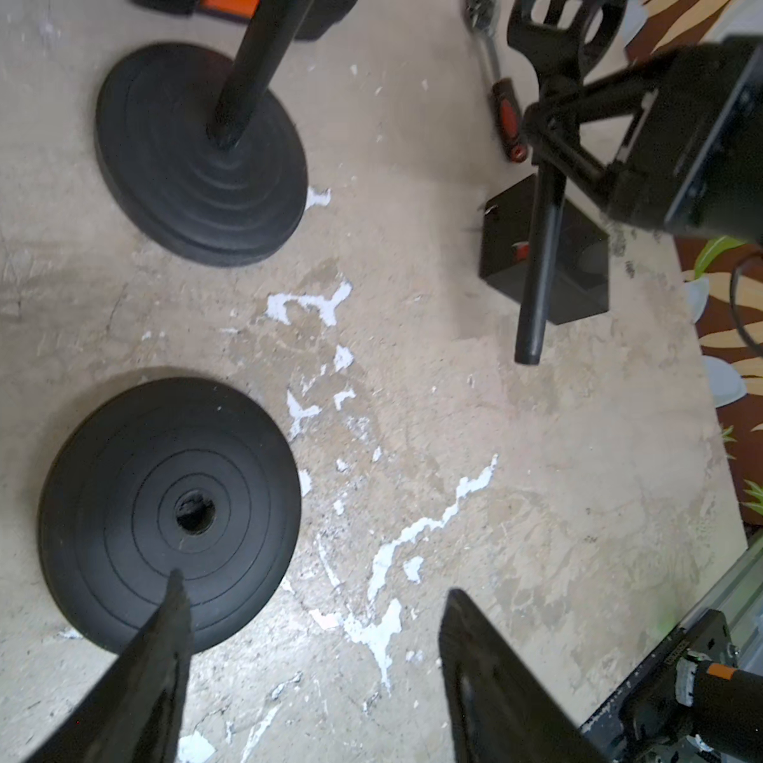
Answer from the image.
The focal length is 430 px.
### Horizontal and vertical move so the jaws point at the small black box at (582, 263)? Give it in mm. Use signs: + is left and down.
[-199, -12]

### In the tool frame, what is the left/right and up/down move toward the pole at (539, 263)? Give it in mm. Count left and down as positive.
[-131, -28]

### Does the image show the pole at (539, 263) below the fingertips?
no

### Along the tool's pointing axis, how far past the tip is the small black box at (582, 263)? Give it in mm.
266

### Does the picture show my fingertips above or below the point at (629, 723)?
above

